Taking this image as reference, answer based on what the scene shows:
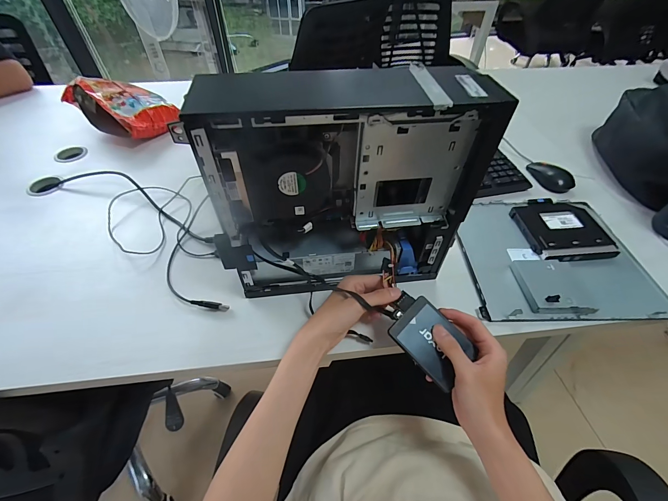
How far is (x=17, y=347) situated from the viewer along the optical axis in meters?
0.434

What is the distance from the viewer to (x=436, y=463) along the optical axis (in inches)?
16.15

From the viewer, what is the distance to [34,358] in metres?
0.432

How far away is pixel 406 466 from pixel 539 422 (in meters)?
0.896

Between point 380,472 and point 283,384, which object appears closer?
point 283,384

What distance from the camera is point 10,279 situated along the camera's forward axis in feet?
1.626

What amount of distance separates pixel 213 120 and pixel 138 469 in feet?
3.385

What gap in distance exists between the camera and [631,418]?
1.025m

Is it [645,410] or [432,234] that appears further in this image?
[645,410]

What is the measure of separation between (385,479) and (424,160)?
0.411 meters

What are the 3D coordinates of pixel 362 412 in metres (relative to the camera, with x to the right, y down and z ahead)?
(0.052, 0.292, 0.556)

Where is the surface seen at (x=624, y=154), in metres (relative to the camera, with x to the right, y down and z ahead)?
(0.646, -0.214, 0.687)

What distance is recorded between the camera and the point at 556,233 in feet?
1.863

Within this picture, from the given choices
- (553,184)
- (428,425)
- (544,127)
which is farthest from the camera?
(544,127)

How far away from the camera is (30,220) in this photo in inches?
24.23

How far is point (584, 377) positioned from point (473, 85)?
4.138 feet

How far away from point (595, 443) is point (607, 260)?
2.737ft

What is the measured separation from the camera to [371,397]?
0.576 m

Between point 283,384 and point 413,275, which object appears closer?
point 283,384

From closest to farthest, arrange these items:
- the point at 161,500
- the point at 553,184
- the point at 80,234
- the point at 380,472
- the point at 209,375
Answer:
1. the point at 380,472
2. the point at 80,234
3. the point at 553,184
4. the point at 161,500
5. the point at 209,375

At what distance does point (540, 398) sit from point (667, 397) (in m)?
0.418

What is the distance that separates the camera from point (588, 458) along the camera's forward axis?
472 mm

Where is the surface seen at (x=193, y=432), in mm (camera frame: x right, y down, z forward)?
(-464, 602, 1021)
